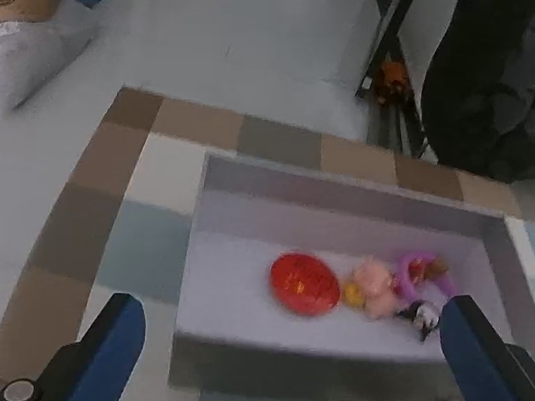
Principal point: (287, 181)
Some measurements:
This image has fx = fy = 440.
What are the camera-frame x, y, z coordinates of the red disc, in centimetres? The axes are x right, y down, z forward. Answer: 0.8, 5.3, 23.9
